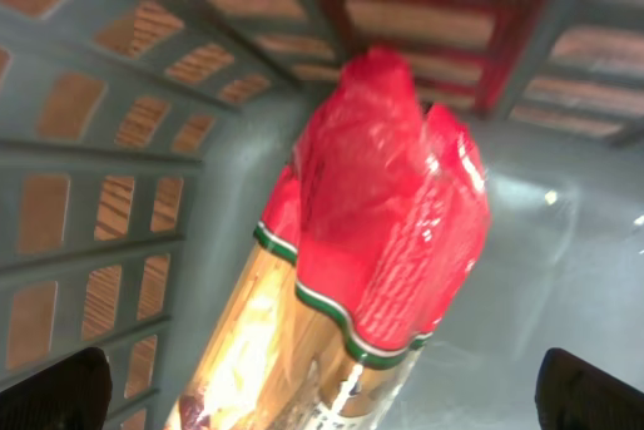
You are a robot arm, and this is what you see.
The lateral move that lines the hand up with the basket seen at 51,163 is 7.0 cm left.
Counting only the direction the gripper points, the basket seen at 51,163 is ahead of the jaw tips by 3.3 cm.
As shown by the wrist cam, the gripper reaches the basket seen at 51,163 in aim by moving up.
